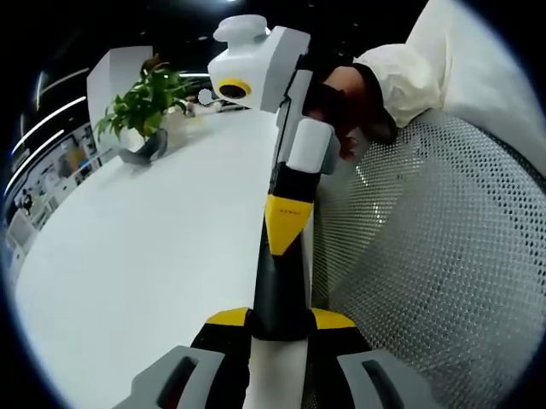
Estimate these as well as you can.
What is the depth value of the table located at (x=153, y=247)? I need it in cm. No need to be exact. 17
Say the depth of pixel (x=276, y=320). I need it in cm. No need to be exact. 10
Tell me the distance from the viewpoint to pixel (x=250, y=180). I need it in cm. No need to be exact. 28
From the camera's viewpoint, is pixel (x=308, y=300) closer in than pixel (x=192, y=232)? yes
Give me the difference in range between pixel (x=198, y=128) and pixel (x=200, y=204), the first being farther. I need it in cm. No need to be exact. 44
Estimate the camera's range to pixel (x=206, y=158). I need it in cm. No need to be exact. 37
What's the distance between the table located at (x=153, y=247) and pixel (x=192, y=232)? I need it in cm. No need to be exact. 5
